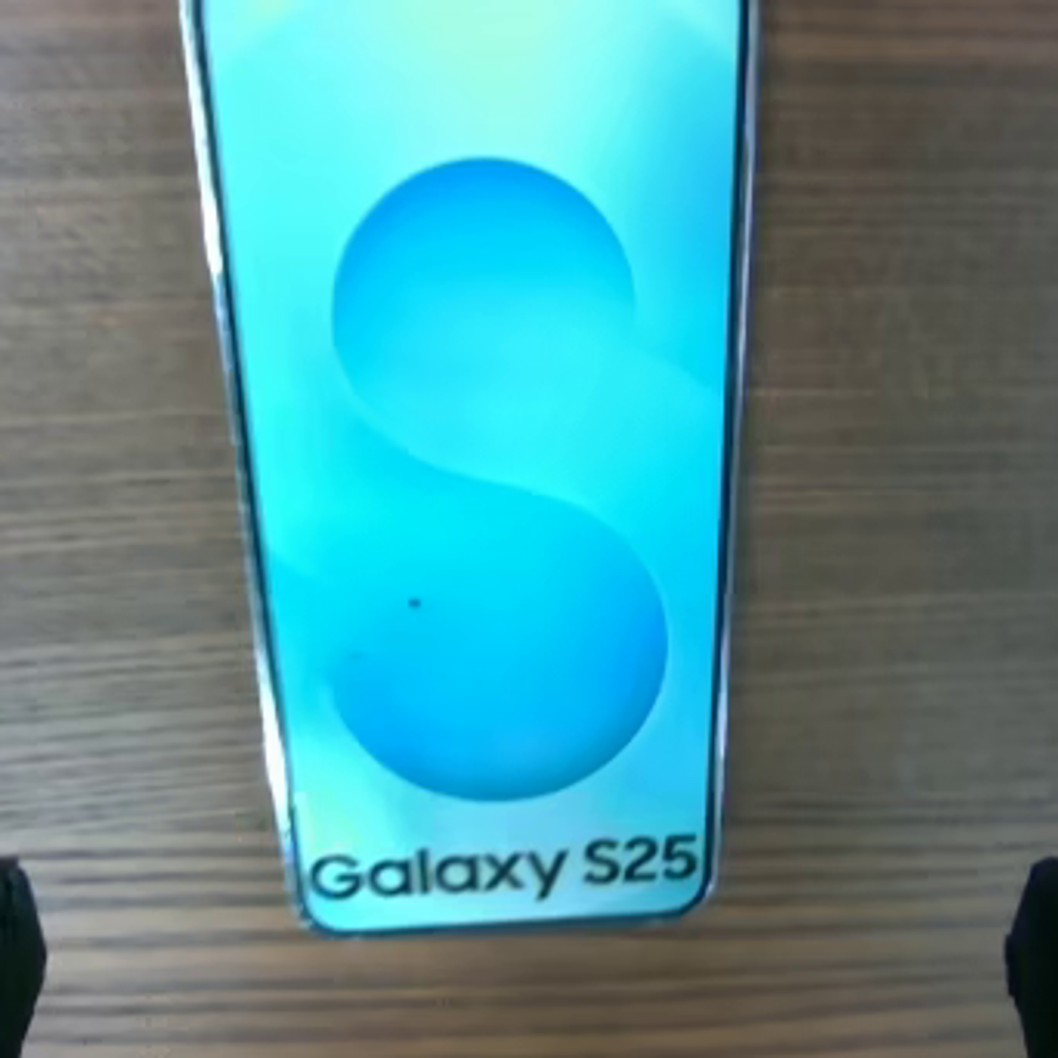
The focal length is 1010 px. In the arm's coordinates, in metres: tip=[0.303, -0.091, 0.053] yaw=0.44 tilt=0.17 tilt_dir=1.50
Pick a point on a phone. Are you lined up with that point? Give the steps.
Phone: at (481, 153)
Going straight down, the gripper lands at: (496, 656)
Gap right in the picture: about -0.002 m
Gap up in the picture: about 0.072 m
Picture right, in the arm's axes = (cos(yaw), sin(yaw)) = (cos(0.44), sin(0.44)) = (0.905, 0.426)
Picture up, in the arm's axes = (-sin(yaw), cos(yaw)) = (-0.426, 0.905)
Move = gap right * picture right + gap up * picture up = -0.002 * (0.905, 0.426) + 0.072 * (-0.426, 0.905) = (-0.032, 0.064) m
Goal = tip + move = (0.303, -0.091) + (-0.032, 0.064) = (0.271, -0.027) m
Length of the move = sqrt((-0.032)^2 + 0.064^2) = 0.072 m
Lined up (within 0.02 m)? 0.072 >= 0.02, so no
